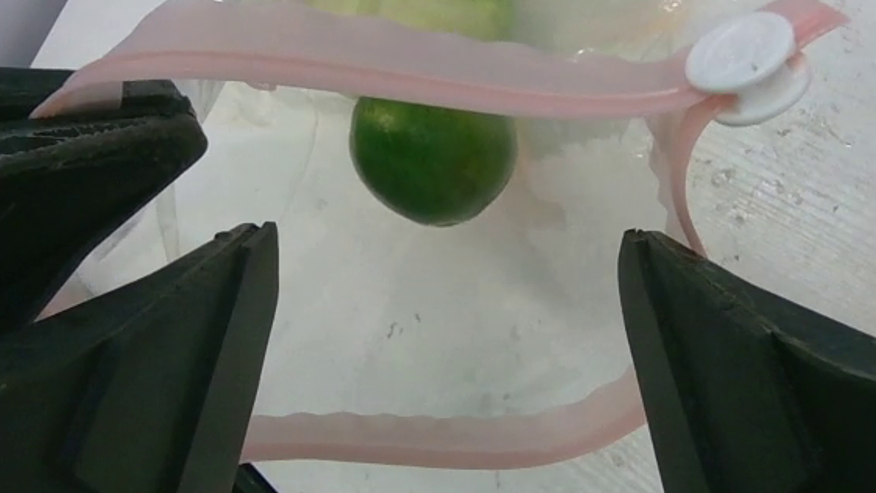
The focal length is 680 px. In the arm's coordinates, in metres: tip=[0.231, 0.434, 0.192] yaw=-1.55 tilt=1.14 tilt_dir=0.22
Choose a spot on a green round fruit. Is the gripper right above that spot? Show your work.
Green round fruit: at (430, 153)
Spot straight below the gripper: (610, 277)
Gap right in the picture ≈ -0.040 m
Gap up in the picture ≈ 0.040 m
Picture right, in the arm's axes = (cos(yaw), sin(yaw)) = (cos(-1.55), sin(-1.55)) = (0.021, -1.000)
Picture up, in the arm's axes = (-sin(yaw), cos(yaw)) = (1.000, 0.021)
Move = gap right × picture right + gap up × picture up = -0.040 × (0.021, -1.000) + 0.040 × (1.000, 0.021) = (0.039, 0.041) m
Goal = tip + move = (0.231, 0.434) + (0.039, 0.041) = (0.270, 0.475) m
Distance to move = √(0.039² + 0.041²) = 0.057 m
Lined up (within 0.02 m)? 0.057 ≥ 0.02, so no
